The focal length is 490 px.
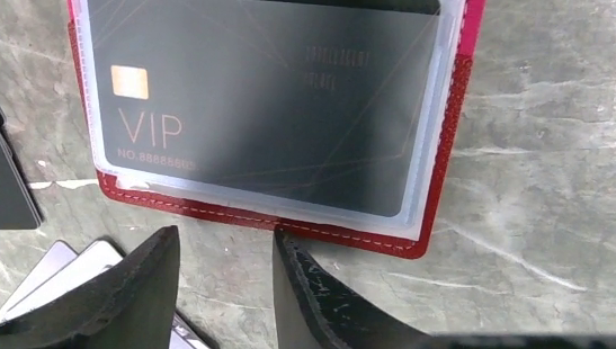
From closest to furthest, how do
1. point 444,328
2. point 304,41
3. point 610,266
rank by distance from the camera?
1. point 304,41
2. point 610,266
3. point 444,328

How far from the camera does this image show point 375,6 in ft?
0.347

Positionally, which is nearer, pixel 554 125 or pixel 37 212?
pixel 554 125

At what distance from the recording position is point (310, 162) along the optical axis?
0.126 m

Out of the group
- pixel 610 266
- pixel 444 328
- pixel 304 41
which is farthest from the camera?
pixel 444 328

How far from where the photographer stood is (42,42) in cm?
13.9

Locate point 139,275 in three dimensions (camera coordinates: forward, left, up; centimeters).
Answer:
(9.8, 3.6, -2.1)

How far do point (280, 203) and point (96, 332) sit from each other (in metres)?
0.072

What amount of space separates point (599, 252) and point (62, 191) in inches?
6.48

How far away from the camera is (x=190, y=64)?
0.120 m

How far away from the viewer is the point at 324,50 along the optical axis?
4.41 inches

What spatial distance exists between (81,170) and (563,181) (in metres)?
0.142

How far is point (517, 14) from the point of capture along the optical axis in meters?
0.111

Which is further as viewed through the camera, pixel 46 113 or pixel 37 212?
pixel 37 212

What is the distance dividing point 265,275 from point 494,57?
0.305ft

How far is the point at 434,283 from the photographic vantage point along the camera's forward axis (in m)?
0.147

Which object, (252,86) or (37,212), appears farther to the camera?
(37,212)

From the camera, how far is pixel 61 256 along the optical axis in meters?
0.178

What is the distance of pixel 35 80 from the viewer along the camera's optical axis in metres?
0.146

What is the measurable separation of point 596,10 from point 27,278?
209mm

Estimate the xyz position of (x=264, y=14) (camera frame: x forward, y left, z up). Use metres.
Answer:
(0.111, 0.010, 0.037)

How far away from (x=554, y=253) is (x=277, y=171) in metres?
0.075

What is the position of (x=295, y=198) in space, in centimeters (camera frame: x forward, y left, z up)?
(13.2, 0.4, -0.7)
